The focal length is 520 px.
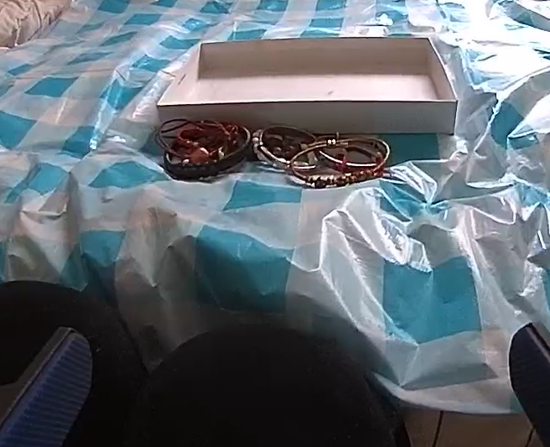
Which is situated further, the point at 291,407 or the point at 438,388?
the point at 438,388

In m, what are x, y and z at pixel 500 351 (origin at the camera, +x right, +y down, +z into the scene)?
(0.115, 0.068, 0.242)

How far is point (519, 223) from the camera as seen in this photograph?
1.035 ft

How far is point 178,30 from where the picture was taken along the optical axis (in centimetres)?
82.8

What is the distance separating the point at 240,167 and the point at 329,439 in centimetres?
29.2

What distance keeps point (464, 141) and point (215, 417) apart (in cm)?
34.1

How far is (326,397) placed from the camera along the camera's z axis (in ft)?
0.708

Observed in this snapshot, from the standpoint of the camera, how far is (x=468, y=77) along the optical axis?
0.514m

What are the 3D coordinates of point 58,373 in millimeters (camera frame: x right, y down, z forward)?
(-48, 33, 103)

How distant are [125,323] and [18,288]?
6.8 centimetres

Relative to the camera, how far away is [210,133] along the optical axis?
1.543ft

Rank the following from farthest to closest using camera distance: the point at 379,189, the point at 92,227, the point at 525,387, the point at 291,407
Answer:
the point at 379,189 → the point at 92,227 → the point at 291,407 → the point at 525,387

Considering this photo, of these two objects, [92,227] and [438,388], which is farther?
[92,227]

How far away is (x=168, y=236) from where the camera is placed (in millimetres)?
309

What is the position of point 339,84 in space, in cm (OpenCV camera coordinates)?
(7.3, -16.0, 57.6)

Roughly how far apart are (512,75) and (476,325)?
389 millimetres

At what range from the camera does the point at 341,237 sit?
320mm

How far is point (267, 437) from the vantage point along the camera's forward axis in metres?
0.203

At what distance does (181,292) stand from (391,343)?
122mm

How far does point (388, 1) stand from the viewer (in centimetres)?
87.4

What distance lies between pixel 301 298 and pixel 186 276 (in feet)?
0.230

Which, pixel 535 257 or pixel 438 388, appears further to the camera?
pixel 535 257

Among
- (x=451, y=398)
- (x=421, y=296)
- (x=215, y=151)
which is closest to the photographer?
(x=451, y=398)
